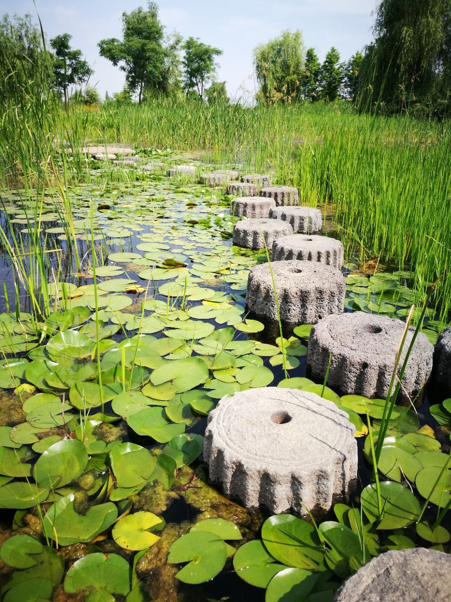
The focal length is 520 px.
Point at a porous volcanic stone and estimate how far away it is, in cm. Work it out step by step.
Location: (282, 449)
Opposite edges: (206, 430), (355, 470)
Apparent size = √((355 − 206)² + (470 − 430)²) = 154 px
Actual size ≈ 49.0 cm
Distance = focal length × actual size ÷ apparent size = 520 × 49.0 ÷ 154 = 165.5 cm
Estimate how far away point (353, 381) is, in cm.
218.3
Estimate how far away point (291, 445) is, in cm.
165.4
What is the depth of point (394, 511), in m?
1.594
